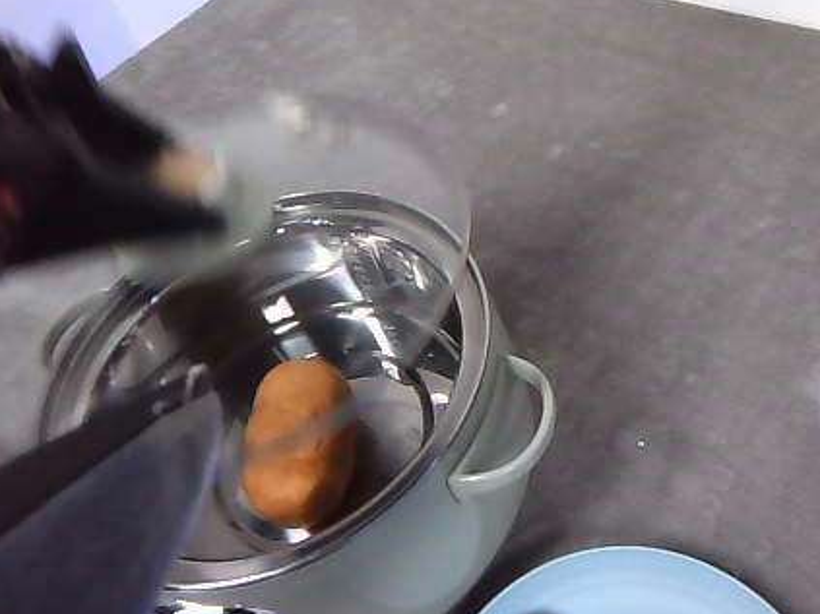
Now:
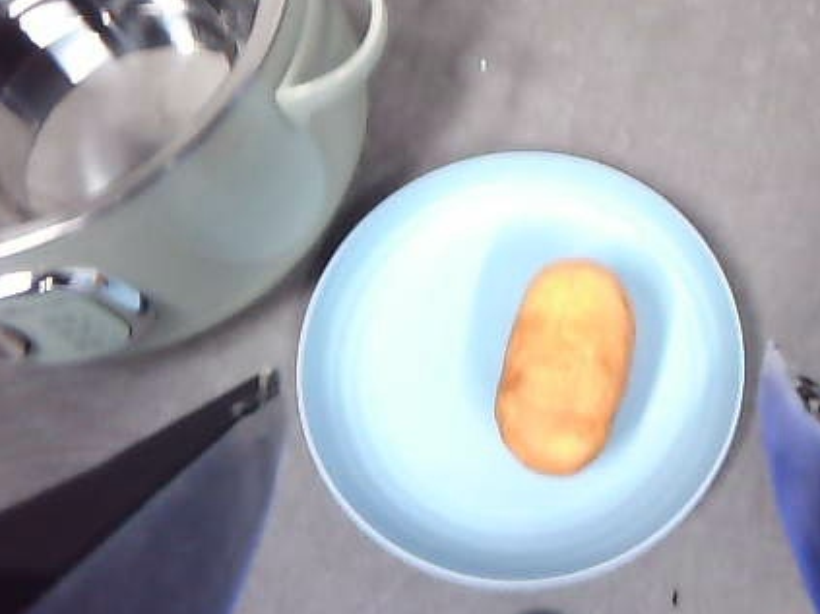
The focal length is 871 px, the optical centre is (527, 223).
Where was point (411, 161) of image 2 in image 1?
[561, 528]
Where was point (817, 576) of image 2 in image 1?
on the gripper
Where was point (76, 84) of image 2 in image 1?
hidden
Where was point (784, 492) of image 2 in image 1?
on the gripper
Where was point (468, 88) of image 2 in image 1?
[624, 462]
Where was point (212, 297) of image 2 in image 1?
out of view
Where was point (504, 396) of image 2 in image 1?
out of view
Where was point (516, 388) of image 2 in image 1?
out of view
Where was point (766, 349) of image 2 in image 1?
out of view
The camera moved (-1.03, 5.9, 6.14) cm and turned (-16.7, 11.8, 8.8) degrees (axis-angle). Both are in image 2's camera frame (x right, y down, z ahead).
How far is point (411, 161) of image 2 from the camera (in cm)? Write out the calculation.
In image 1: (561, 528)
Lens distortion: small
With the camera's turn undone = (561, 528) rotated by (16.7, -11.8, -8.8) degrees = (408, 269)
Disparity in y = 269 - 161 = 108 px
Pixels from centre = 269 - 223 = 46 px
Depth = (focal length * move down - pixels from centre * move ahead) / disparity = (871 * 5.9 - 46 * 6.14) / 108 = (5138.9 - 282.44) / 108 = 4856.46 / 108 = 45.0 cm
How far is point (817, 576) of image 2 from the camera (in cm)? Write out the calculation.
In image 1: it moves with the camera, so can't triangulate
Depth ≈ 11.3 cm
